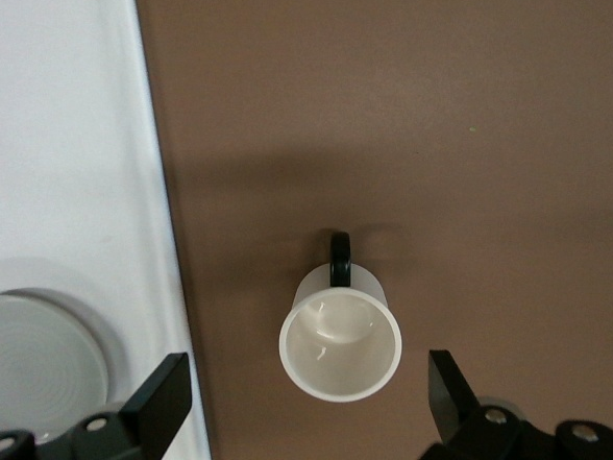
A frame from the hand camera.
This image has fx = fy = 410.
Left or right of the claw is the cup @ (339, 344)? right
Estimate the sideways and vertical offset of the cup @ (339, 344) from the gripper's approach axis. right 1.6 cm, down 9.9 cm
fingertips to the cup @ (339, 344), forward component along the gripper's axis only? about 22.5 cm
